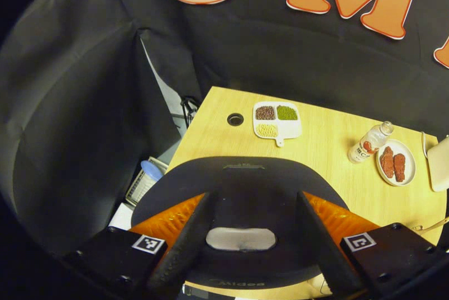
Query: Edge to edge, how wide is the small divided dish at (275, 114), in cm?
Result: 16.3 cm, roughly.
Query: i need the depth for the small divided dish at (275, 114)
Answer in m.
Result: Roughly 0.620 m.
